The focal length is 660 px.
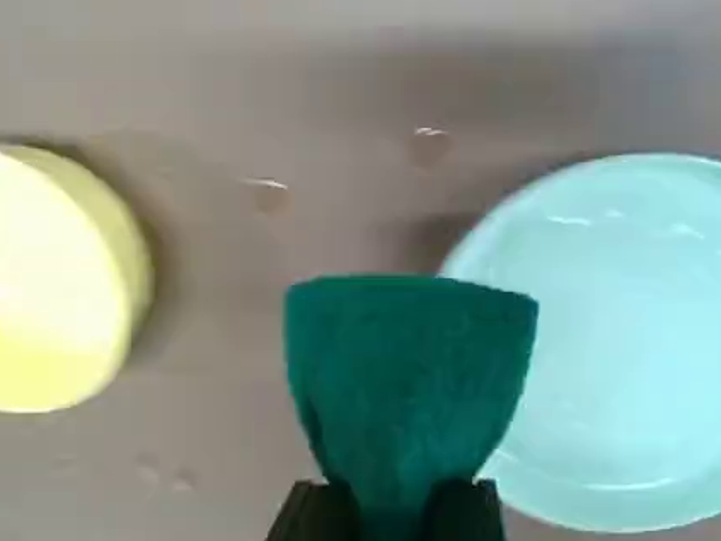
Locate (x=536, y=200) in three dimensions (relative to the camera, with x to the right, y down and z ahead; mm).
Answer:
(71, -28, 262)

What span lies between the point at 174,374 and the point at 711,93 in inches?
10.78

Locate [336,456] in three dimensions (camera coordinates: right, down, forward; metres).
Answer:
(-0.005, 0.037, 0.129)

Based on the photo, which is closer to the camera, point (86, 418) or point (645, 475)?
point (645, 475)

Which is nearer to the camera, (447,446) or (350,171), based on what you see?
(447,446)

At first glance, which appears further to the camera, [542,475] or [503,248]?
[542,475]

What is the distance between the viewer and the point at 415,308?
0.420 feet

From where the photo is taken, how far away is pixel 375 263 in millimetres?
296

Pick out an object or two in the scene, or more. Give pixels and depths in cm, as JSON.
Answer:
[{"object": "small yellow dish", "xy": [5, 273], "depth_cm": 32.5}]

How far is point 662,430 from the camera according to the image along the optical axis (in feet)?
0.968

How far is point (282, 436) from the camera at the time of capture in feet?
1.116

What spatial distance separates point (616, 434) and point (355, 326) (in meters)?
0.221

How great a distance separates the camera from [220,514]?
1.206 ft

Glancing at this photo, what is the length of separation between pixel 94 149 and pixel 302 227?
9.5cm

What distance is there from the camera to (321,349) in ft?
0.432

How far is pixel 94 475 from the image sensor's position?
373 millimetres

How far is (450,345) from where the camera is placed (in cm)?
12.7

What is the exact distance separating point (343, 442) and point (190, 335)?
0.700 ft
